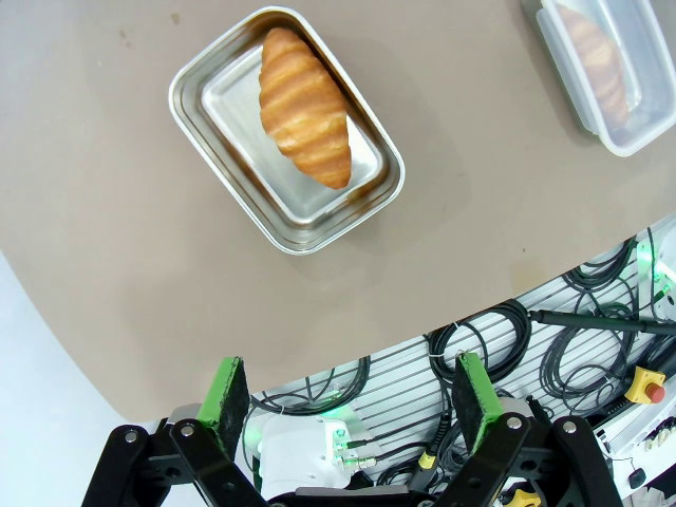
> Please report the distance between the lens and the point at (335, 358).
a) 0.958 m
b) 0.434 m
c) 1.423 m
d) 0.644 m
b) 0.434 m
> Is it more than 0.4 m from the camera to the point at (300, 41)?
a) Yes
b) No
b) No
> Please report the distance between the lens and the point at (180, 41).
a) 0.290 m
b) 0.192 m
a) 0.290 m
